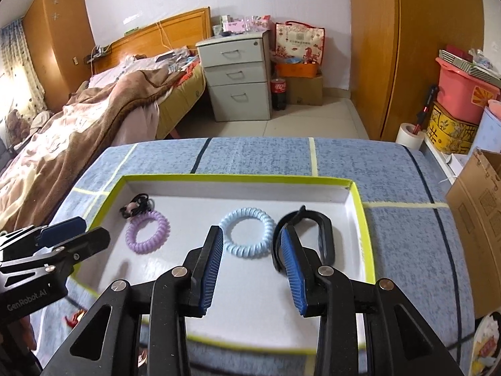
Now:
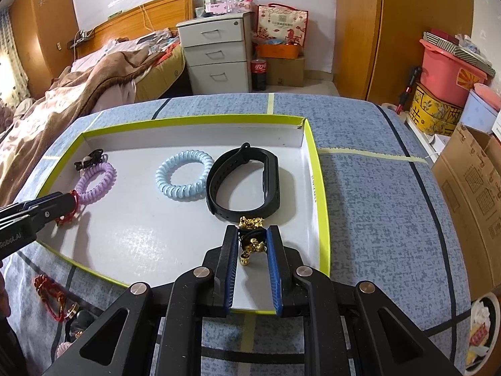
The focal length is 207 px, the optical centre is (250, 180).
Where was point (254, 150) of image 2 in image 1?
[309, 213]
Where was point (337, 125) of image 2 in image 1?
[374, 176]
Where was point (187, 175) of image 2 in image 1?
[248, 234]
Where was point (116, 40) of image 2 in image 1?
[134, 57]
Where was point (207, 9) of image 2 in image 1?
[225, 28]
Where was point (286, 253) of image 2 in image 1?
on the gripper
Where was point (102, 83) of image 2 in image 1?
[125, 106]
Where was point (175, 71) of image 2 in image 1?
[196, 92]
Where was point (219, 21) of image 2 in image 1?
[239, 41]
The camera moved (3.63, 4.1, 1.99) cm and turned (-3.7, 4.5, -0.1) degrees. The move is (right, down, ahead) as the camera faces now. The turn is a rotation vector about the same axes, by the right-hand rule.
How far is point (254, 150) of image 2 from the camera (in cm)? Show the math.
In image 1: (309, 213)
Lens distortion: small
Corrected for the turn = (309, 213) rotated by (3.7, -4.5, 0.1) degrees = (291, 199)
Disparity in y = 199 - 150 = 49 px
Pixels from centre = 199 - 180 = 19 px
Depth = (focal length * move down - pixels from centre * move ahead) / disparity = (207 * 4.1 - 19 * 1.99) / 49 = (848.7 - 37.81) / 49 = 810.89 / 49 = 16.5 cm
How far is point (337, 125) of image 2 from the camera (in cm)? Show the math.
In image 1: (374, 176)
Lens distortion: too large to triangulate
Estimated depth: about 20.8 cm
